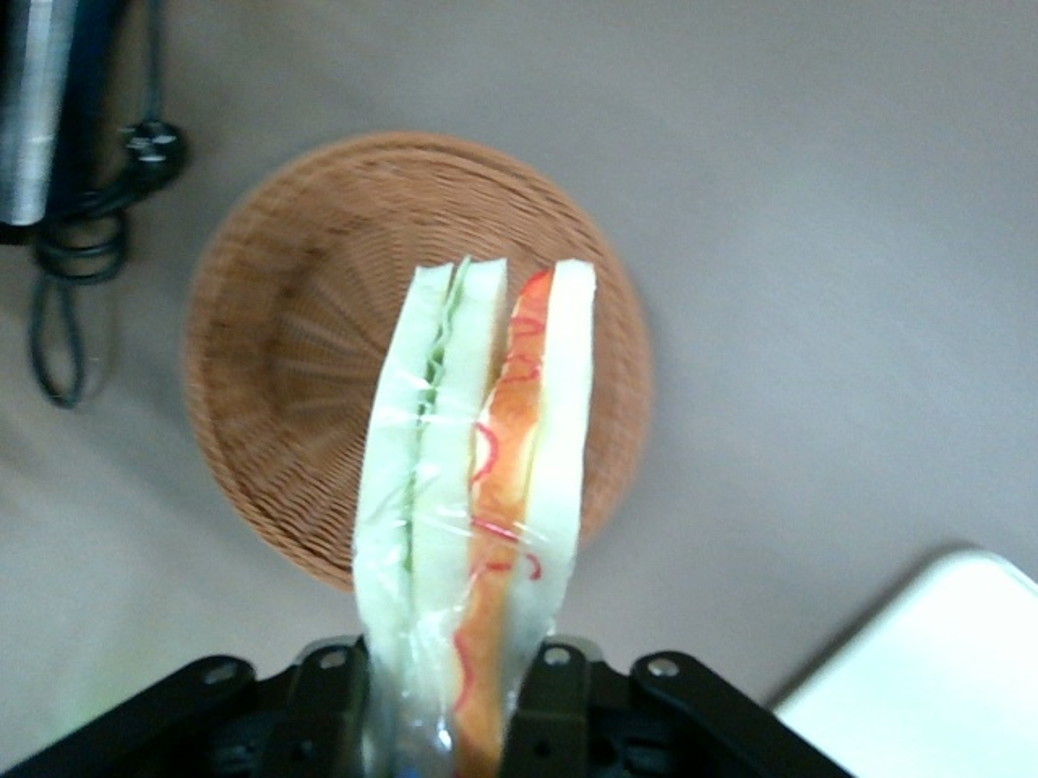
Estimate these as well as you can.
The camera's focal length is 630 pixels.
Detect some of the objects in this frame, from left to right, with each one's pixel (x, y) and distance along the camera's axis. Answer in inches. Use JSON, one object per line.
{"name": "brown wicker basket", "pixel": [297, 297], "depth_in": 16.8}
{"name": "white rectangular object", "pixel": [943, 683], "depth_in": 16.8}

